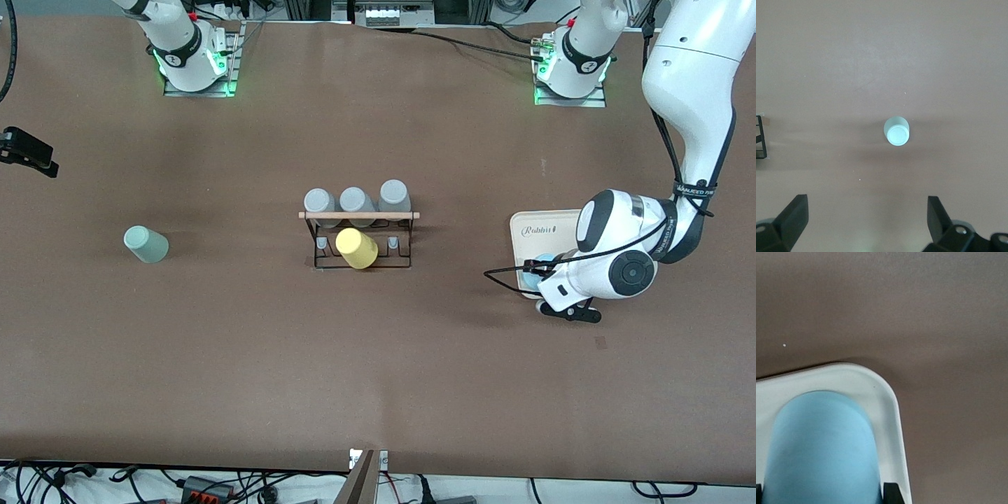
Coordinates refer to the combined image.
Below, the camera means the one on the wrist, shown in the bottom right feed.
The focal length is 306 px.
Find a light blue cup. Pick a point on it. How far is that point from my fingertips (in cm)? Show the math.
Where the fingertips would meet: at (822, 496), depth ~ 16.4 cm
Light blue cup: at (819, 464), depth ~ 13.9 cm
Forward = object depth - fingertip depth = 13.9 - 16.4 = -2.5 cm
Right of the fingertips ~ 0.0 cm
Down from the fingertips ~ -2.5 cm
Distance = sqrt(forward**2 + right**2 + down**2) = sqrt((-2.5)**2 + 0.0**2 + (-2.5)**2) = 3.5 cm
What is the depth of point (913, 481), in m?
0.22
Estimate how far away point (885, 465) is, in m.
0.21
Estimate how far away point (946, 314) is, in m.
0.18
